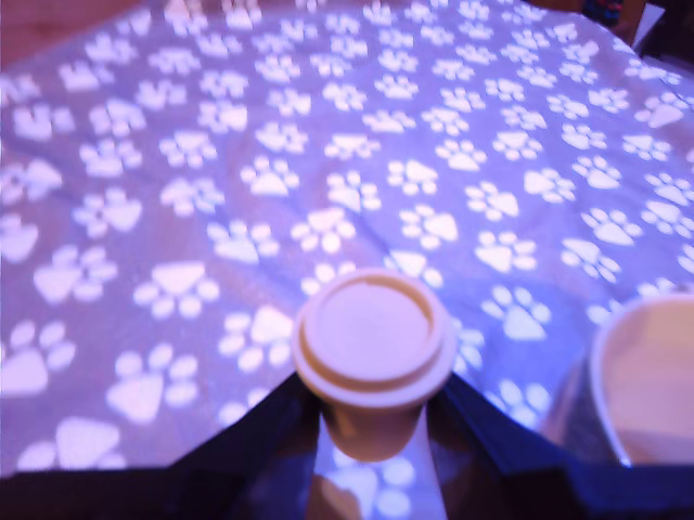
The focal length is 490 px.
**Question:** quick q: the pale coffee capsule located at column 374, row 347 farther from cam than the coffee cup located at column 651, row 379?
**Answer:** No.

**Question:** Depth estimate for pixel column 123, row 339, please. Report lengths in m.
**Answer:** The depth is 0.200 metres.

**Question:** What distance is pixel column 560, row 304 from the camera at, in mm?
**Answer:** 240 millimetres.

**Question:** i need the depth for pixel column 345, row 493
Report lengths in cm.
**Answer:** It's about 17.0 centimetres away.

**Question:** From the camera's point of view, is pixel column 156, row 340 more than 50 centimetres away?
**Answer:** No.

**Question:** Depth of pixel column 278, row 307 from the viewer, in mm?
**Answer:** About 219 millimetres.

